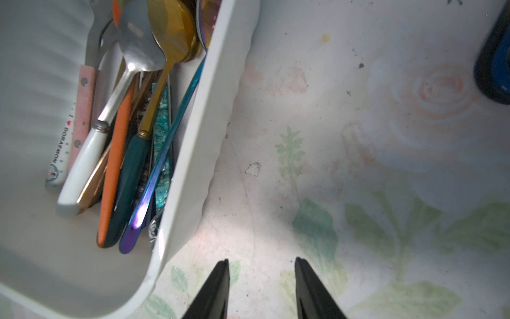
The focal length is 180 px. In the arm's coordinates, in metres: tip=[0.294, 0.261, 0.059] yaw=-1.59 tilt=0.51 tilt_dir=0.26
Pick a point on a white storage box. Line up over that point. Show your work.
White storage box: at (66, 278)
Where the gripper would land: (265, 234)
Offset right in the image ≈ -0.113 m
Offset up in the image ≈ -0.013 m
Image right, in the arm's axes = (cos(yaw), sin(yaw)) = (cos(-1.59), sin(-1.59)) = (-0.019, -1.000)
Image up, in the arm's axes = (-sin(yaw), cos(yaw)) = (1.000, -0.019)
Move = offset right × image right + offset up × image up = -0.113 × (-0.019, -1.000) + (-0.013) × (1.000, -0.019) = (-0.011, 0.113) m
Goal = tip + move = (0.294, 0.261) + (-0.011, 0.113) = (0.283, 0.374) m
Length of the move = √((-0.011)² + 0.113²) = 0.114 m
Already lined up (within 0.02 m)? 0.114 ≥ 0.02, so no
